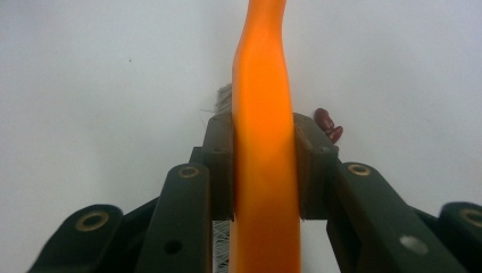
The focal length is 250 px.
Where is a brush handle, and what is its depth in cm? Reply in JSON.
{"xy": [265, 251], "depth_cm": 8.1}
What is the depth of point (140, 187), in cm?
15.1
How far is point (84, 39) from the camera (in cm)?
18.9
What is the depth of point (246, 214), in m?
0.083
